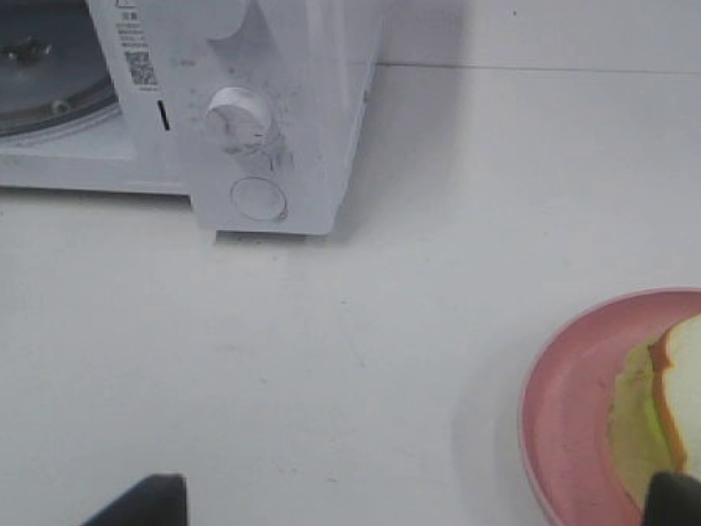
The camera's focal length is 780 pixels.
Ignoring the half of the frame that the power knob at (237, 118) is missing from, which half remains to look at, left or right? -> left
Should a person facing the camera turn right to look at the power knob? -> yes
